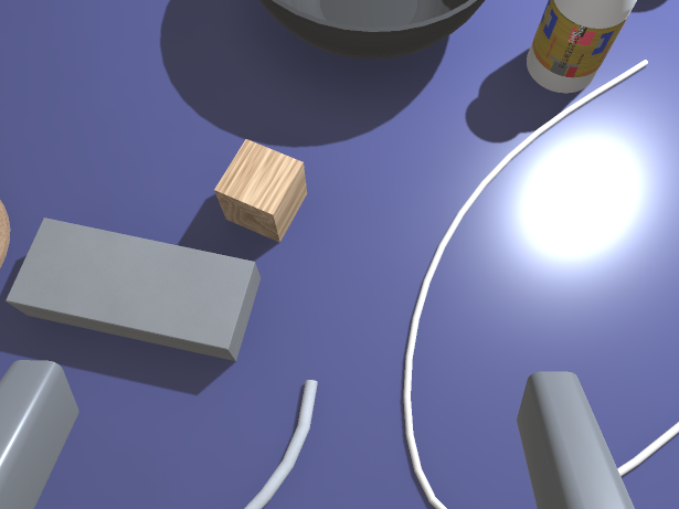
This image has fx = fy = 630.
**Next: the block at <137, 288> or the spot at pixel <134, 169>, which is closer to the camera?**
the block at <137, 288>

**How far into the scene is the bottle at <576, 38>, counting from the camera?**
13.6 inches

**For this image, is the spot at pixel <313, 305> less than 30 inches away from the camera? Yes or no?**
yes

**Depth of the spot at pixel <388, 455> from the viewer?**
12.0 inches

